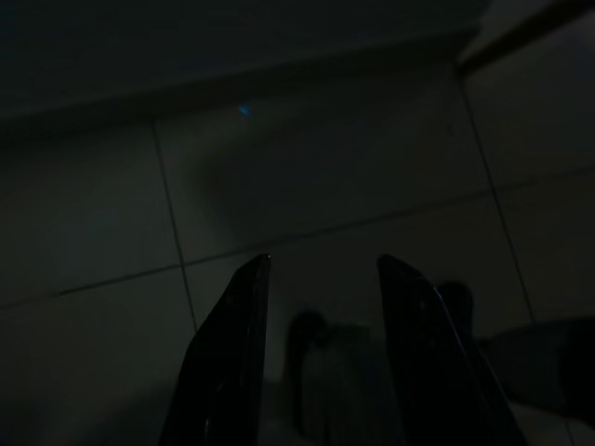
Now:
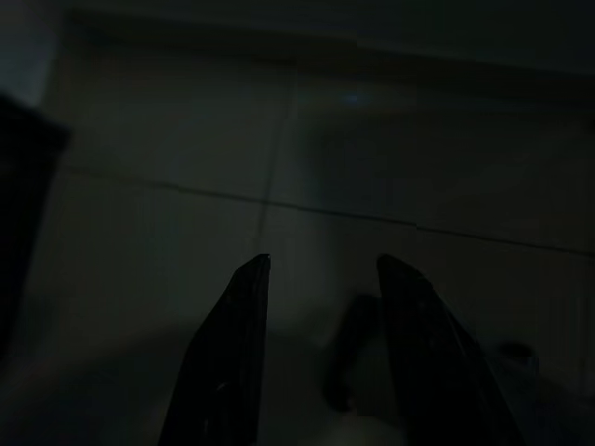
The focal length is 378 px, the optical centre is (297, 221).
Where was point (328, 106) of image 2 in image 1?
[208, 141]
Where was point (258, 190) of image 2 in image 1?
[170, 254]
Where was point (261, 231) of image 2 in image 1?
[189, 296]
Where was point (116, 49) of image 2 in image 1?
out of view
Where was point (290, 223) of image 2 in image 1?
[216, 275]
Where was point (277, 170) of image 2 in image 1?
[181, 226]
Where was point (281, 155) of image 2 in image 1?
[179, 209]
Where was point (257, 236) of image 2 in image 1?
[187, 302]
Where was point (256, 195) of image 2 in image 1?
[169, 261]
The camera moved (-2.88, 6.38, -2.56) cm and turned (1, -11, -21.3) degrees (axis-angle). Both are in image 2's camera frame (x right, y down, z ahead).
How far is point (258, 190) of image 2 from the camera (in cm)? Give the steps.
Match in image 1: (170, 254)
Lens distortion: small
With the camera's turn undone = (170, 254) rotated by (-1, 11, 21.3) degrees = (241, 226)
Shift in y = 226 - 190 = 36 px
Pixels from centre = 226 - 221 = 5 px
Depth = (focal length × move down - pixels from centre × move ahead) / shift = (378 × 6.38 - 5 × (-2.56)) / 36 = (2411.64 - (-12.8)) / 36 = 2424.44 / 36 = 67.3 cm
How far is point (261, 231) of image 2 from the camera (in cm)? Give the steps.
Match in image 1: (189, 296)
Lens distortion: small
With the camera's turn undone = (189, 296) rotated by (-1, 11, 21.3) degrees = (243, 270)
Shift in y = 270 - 231 = 39 px
Pixels from centre = 270 - 221 = 49 px
Depth = (focal length × move down - pixels from centre × move ahead) / shift = (378 × 6.38 - 49 × (-2.56)) / 39 = (2411.64 - (-125.44)) / 39 = 2537.08 / 39 = 65.1 cm
